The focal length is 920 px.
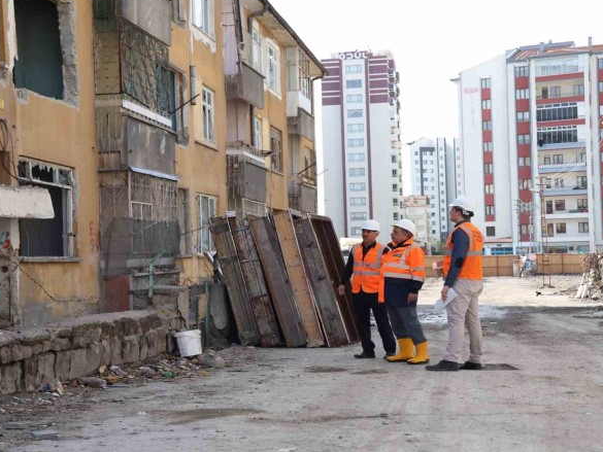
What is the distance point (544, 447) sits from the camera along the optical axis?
621 centimetres

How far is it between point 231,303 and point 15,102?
5.04 meters

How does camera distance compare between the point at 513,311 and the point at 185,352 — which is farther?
the point at 513,311

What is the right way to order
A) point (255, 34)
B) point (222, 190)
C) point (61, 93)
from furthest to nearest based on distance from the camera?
point (255, 34) → point (222, 190) → point (61, 93)

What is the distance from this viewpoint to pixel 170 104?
19.8 metres

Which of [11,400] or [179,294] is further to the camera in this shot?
[179,294]

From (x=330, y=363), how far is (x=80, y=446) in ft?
20.0

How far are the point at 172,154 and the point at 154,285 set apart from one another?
284cm

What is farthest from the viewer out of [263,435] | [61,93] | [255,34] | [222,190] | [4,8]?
[255,34]

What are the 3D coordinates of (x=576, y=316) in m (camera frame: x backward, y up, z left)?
(-24.72, -2.40, -7.29)

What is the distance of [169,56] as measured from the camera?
18961 mm

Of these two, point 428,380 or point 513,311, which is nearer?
point 428,380

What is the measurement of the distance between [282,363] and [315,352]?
1602 millimetres

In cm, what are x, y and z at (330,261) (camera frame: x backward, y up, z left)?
(-1641, -62, -51)

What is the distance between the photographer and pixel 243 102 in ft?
84.5

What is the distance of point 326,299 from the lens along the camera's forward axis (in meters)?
15.2

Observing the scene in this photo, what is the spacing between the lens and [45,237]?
45.3 ft

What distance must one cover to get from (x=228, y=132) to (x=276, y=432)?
19335mm

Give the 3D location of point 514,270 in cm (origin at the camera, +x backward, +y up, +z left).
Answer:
(-7196, -343, -1649)

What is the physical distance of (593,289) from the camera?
110ft

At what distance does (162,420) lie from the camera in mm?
7764

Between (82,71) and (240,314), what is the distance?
15.3 feet

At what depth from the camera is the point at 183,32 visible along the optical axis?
20.1 meters
